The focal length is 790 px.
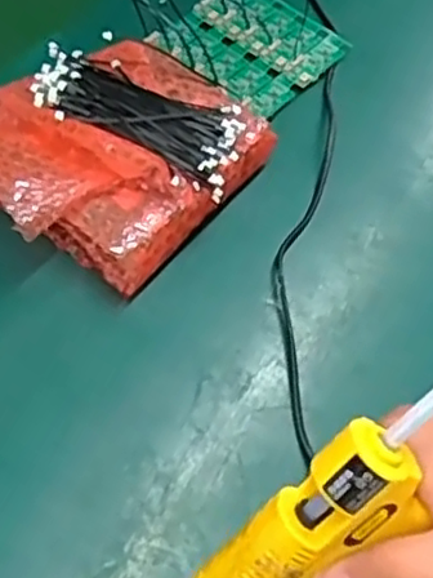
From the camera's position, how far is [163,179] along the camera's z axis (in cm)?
50.7

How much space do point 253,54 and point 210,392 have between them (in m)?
0.295

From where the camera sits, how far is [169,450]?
46.6 cm

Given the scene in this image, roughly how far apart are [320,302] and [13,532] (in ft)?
0.769

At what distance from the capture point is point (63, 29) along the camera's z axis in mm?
632

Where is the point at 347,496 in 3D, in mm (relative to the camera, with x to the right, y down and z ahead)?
(52, 81, 322)

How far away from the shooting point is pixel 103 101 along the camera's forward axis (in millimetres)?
524

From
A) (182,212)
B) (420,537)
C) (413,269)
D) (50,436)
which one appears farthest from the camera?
(413,269)

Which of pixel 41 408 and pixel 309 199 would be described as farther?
pixel 309 199

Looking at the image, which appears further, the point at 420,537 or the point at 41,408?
the point at 41,408

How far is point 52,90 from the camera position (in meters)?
0.522

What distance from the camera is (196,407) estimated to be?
48.0 cm

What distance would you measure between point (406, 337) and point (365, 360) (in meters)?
0.040

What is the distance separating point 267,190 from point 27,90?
0.182 metres

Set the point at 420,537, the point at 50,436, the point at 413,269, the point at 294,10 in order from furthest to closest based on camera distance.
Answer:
the point at 294,10 → the point at 413,269 → the point at 50,436 → the point at 420,537

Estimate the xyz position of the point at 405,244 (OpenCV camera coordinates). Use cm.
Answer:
(13.6, -3.3, 57.3)

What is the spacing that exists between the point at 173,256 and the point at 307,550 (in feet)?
0.776

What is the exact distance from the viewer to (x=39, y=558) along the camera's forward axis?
42.9 centimetres

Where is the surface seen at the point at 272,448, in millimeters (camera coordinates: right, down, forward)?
(33, 92, 472)

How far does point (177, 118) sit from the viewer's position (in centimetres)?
52.3

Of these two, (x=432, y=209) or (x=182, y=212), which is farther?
(x=432, y=209)

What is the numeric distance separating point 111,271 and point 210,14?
0.269 m

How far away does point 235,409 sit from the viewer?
48.5 cm
